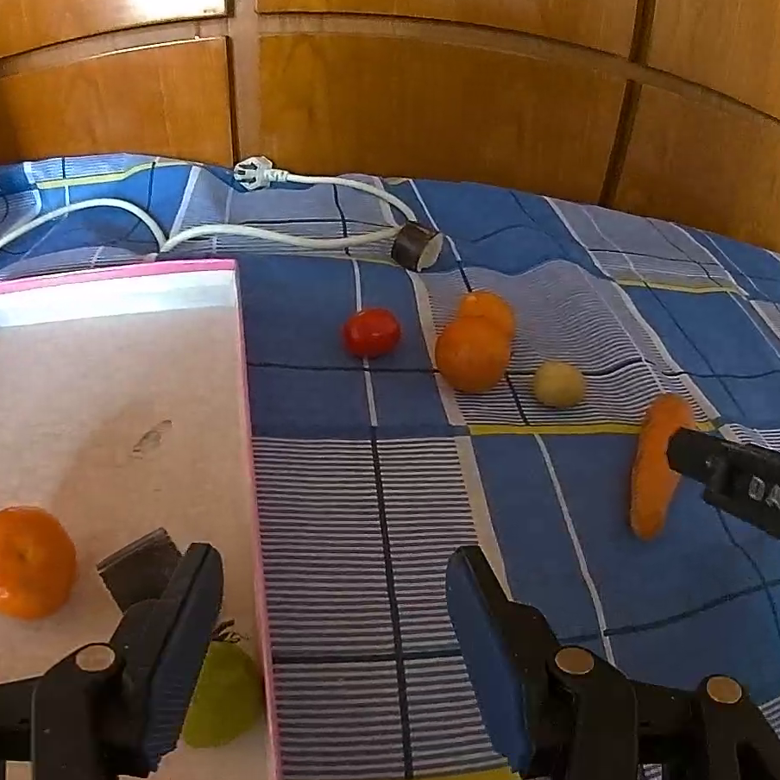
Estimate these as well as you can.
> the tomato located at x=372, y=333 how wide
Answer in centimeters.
3.2 cm.
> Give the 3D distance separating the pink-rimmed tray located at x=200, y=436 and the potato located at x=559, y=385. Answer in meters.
0.177 m.
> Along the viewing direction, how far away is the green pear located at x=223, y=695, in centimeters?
12.8 cm.
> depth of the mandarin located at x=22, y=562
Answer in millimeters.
148 mm.
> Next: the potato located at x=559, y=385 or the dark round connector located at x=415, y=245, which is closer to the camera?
The potato.
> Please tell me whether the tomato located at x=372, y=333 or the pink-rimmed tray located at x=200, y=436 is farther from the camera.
The tomato.
